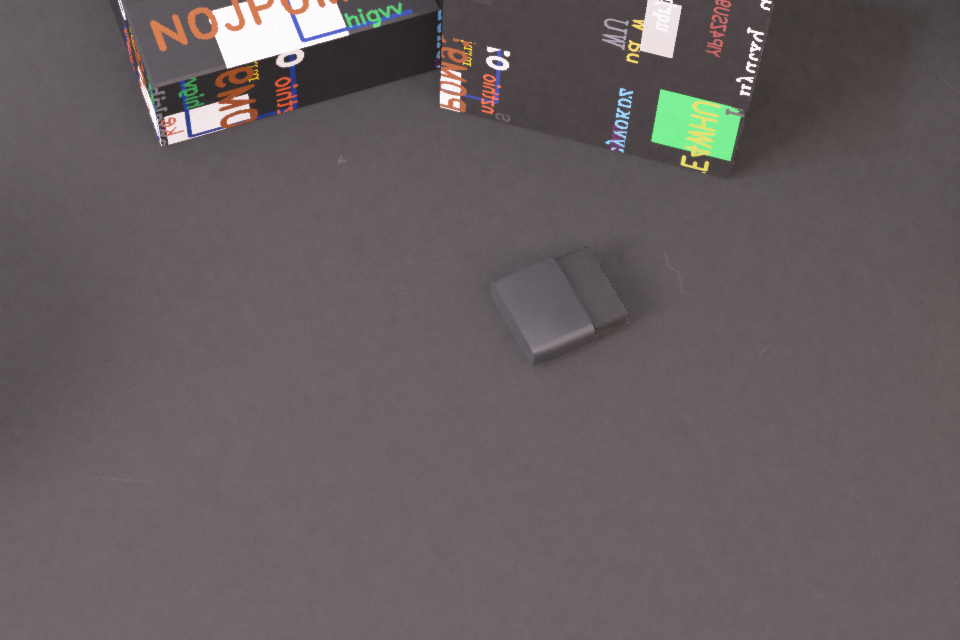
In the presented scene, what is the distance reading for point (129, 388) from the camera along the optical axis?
610mm

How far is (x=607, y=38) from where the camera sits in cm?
60.9

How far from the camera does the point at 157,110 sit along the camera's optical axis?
0.632 m

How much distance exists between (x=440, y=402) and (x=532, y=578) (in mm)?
56

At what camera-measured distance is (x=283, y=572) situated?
1.922 ft

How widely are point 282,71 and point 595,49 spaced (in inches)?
3.55

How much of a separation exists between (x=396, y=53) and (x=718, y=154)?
0.097 metres

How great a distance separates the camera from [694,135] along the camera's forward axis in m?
0.636

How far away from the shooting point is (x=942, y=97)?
66.7cm

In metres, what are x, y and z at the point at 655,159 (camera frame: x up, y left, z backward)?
(0.046, -0.050, -0.651)

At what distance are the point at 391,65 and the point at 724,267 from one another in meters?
0.112

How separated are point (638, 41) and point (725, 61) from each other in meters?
0.024

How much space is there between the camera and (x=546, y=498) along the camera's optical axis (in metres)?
0.599

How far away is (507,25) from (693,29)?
0.173 feet

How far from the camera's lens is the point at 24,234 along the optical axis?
63.3cm

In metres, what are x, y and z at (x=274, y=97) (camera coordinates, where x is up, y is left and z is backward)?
(0.064, 0.059, -0.647)

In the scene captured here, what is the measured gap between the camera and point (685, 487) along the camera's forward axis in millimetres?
602

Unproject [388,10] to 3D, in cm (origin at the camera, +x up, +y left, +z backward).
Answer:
(8.7, 2.6, -63.8)
